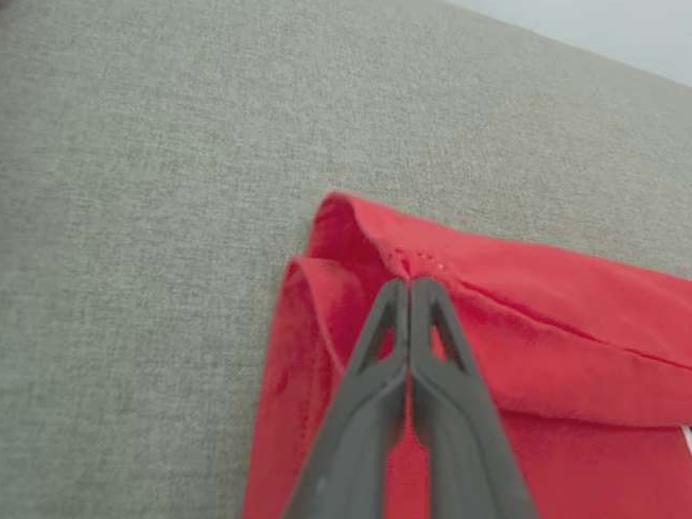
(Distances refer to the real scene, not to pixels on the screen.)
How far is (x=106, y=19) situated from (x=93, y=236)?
0.325 feet

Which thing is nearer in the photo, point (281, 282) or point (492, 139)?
point (281, 282)

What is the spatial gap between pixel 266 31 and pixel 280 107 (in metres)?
0.05

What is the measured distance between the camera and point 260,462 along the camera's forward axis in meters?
0.12

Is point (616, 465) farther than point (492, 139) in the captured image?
No

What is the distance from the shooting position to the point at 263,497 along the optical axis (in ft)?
0.39

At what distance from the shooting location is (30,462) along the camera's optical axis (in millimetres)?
113

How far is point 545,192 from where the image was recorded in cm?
20.7

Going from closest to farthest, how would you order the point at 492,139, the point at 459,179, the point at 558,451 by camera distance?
the point at 558,451, the point at 459,179, the point at 492,139

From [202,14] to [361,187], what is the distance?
104 millimetres

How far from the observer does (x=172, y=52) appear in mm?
192

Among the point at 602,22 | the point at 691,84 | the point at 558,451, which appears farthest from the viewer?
the point at 691,84

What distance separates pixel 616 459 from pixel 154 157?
0.17 meters

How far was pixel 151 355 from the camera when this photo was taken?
13.0 cm

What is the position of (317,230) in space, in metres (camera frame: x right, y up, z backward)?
(-0.009, 0.009, -0.156)

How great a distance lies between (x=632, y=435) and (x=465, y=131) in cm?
13.2

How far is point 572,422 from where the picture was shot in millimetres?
150

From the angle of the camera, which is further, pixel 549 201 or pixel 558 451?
pixel 549 201

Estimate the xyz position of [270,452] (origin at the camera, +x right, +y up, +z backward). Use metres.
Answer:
(-0.018, -0.045, -0.123)

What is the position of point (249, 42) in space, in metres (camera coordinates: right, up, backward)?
(-0.039, 0.087, -0.209)

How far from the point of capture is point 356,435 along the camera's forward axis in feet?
0.22

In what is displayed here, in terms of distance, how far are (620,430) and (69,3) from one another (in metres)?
0.24

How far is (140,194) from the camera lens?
15.3cm
